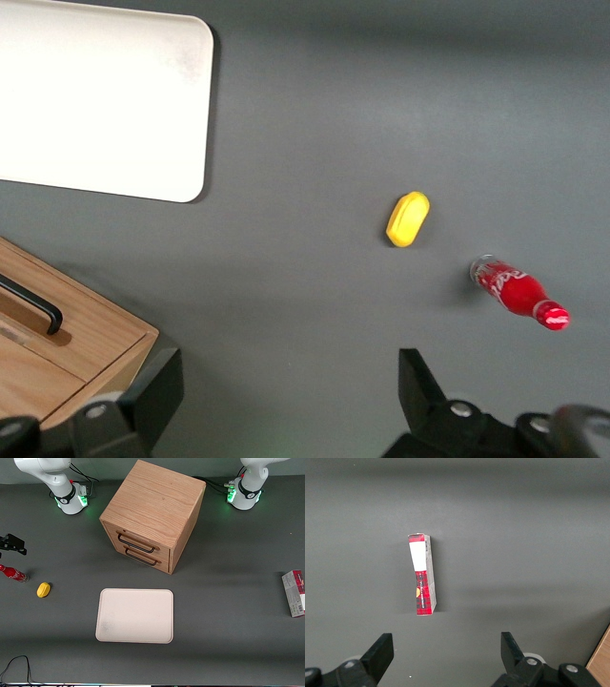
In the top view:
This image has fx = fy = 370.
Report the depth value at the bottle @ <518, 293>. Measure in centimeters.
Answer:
Around 43.7 cm.
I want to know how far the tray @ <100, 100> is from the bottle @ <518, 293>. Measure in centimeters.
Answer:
I'd say 63.1 cm.
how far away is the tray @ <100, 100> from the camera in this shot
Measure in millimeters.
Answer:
542 mm from the camera.
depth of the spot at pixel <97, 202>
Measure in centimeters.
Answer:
It's 57.1 cm away.
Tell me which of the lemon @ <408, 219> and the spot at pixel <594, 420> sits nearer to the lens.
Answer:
The closer one is the spot at pixel <594, 420>.
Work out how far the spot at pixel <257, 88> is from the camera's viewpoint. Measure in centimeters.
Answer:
Depth: 53.3 cm.
